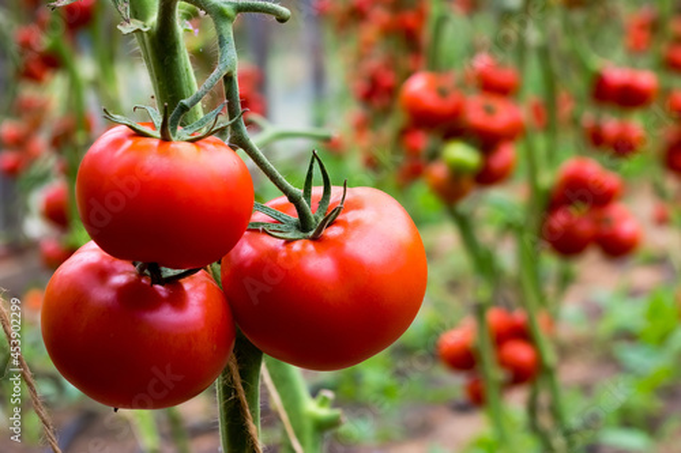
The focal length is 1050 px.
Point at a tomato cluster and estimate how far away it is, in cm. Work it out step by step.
Pixel: (462, 127)
Edge pixels: (441, 199), (482, 53)
Size in the image = sqrt((482 - 441)^2 + (199 - 53)^2) = 152 px
Real size: about 14.7 cm
Depth = focal length * real size / size in the image = 1050 * 14.7 / 152 = 101.5 cm
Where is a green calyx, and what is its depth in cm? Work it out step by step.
Pixel: (173, 127)
Edge pixels: (104, 116), (240, 117)
Size in the image = sqrt((240 - 104)^2 + (117 - 116)^2) = 136 px
Real size: about 5.9 cm
Depth = focal length * real size / size in the image = 1050 * 5.9 / 136 = 45.6 cm
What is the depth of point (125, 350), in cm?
45.9
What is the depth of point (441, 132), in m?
1.038
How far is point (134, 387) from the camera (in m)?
0.462
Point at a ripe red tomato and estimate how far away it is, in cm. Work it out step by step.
Pixel: (328, 283)
Edge pixels: (236, 319), (421, 248)
Size in the image = sqrt((421 - 236)^2 + (319 - 248)^2) = 198 px
Real size: about 9.0 cm
Depth = focal length * real size / size in the image = 1050 * 9.0 / 198 = 47.7 cm
